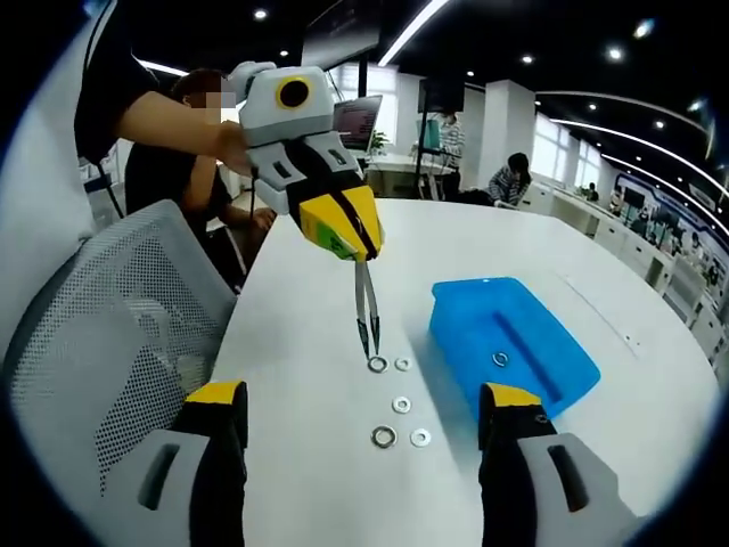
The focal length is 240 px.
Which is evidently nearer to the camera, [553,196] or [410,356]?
[410,356]

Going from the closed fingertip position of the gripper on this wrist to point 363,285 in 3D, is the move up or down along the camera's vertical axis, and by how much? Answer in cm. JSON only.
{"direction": "up", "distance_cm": 5.7}

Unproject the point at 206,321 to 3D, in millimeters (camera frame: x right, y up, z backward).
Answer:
(-195, -54, -244)

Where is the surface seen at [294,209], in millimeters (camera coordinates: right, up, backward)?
(-45, 43, -143)

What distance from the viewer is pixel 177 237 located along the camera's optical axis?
0.21 m

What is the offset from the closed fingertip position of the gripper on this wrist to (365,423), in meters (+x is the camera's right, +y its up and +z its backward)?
(-0.005, -0.051, -0.036)

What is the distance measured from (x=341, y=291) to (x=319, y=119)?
8.13 inches

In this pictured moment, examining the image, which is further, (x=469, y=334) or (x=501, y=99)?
(x=501, y=99)

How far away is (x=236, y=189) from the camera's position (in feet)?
12.24

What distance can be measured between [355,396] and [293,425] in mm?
58

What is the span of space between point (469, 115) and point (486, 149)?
0.86 m

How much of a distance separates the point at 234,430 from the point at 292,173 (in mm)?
153

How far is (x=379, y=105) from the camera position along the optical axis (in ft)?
2.21

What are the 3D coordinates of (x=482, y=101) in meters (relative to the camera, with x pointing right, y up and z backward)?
(2.304, 3.495, -3.437)

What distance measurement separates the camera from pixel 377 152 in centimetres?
288.0

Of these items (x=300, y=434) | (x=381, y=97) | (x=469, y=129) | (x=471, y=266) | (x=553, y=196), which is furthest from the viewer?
(x=469, y=129)

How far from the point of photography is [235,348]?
0.21m

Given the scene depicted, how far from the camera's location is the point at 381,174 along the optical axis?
2946mm

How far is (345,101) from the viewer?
2.640 feet

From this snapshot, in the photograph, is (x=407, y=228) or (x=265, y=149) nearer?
(x=265, y=149)

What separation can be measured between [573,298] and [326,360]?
16.92 inches

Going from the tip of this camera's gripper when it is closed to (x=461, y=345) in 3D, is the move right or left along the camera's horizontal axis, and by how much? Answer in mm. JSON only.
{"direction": "right", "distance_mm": 77}

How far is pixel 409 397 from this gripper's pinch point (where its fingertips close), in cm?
7.7

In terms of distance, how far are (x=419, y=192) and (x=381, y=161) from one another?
502mm

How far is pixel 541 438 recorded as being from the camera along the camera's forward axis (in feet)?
0.17

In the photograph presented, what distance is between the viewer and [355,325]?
0.844 ft

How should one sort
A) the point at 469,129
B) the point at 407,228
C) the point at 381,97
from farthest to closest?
1. the point at 469,129
2. the point at 381,97
3. the point at 407,228
